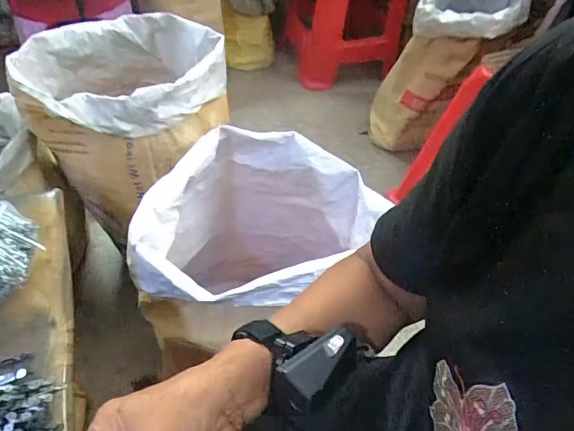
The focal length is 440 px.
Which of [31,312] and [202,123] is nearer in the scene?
[31,312]

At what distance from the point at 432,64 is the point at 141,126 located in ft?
3.773

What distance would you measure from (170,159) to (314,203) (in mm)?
283

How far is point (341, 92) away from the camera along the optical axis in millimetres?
2121

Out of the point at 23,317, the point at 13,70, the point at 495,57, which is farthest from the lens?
the point at 495,57

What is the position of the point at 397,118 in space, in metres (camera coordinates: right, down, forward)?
(0.401, -0.355, 1.653)

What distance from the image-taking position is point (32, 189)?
2.647 feet

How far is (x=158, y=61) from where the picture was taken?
983mm

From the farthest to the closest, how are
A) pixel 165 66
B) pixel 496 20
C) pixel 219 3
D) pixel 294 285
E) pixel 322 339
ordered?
pixel 219 3 → pixel 496 20 → pixel 165 66 → pixel 294 285 → pixel 322 339

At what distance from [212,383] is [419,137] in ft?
5.301

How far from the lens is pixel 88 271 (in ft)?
3.781

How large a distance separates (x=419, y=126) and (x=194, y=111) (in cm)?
111.8

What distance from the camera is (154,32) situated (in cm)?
91.2

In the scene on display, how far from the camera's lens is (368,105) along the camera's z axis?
2191mm

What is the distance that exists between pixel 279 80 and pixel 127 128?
6.686 feet

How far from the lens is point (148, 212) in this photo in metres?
0.600

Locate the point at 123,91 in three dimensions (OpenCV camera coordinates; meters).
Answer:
(-0.391, -0.296, 1.031)

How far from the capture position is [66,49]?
2.738 feet

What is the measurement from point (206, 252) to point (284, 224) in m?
0.193

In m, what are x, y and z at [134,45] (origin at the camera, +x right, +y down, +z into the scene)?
(-0.326, -0.363, 0.923)

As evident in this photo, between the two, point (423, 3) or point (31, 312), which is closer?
point (31, 312)

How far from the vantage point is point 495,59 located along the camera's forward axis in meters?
1.160
